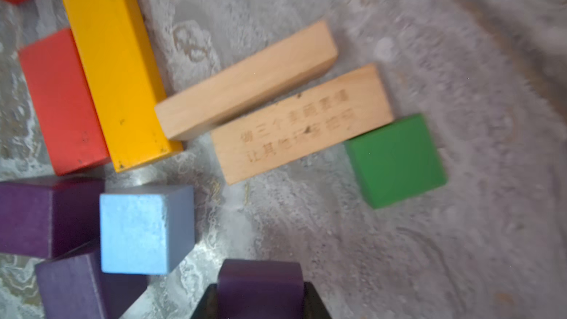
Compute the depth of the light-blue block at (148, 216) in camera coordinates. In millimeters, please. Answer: Looks like 98 mm.
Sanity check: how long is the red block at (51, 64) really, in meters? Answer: Roughly 0.060 m at its longest.
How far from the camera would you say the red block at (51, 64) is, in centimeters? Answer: I'd say 11.6 cm.
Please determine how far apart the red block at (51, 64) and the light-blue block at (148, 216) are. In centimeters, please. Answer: Close to 8.5 cm.
